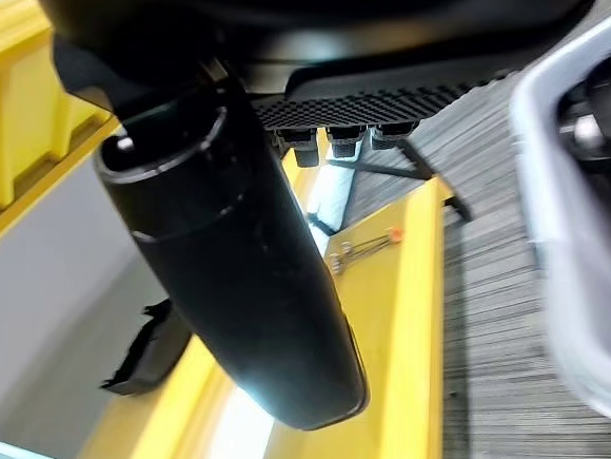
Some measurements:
[request] I need to know: is the point at (318, 288) over 0.051 m from the camera?
[a] Yes [b] No
[reply] [a]
[request] Find the depth of the point at (248, 345).
[a] 0.070 m [b] 0.048 m
[reply] [a]
[request] Are the camera and the point at (372, 107) separated by more than 0.1 m?
[a] Yes [b] No
[reply] [b]
[request] How far is the point at (145, 187) from me, looking through this camera?
[a] 0.050 m [b] 0.026 m
[reply] [a]
[request] What is the depth value of the point at (312, 341)?
[a] 0.042 m [b] 0.013 m [c] 0.074 m [d] 0.023 m
[reply] [c]
[request] The point at (592, 171) vs the point at (267, 81): how much deeper into the scene is the first?
[a] 0.900 m [b] 0.267 m [c] 0.490 m [d] 0.145 m
[reply] [b]
[request] distance the point at (312, 341) and the point at (267, 81)
[a] 0.099 m [b] 0.056 m
[reply] [b]
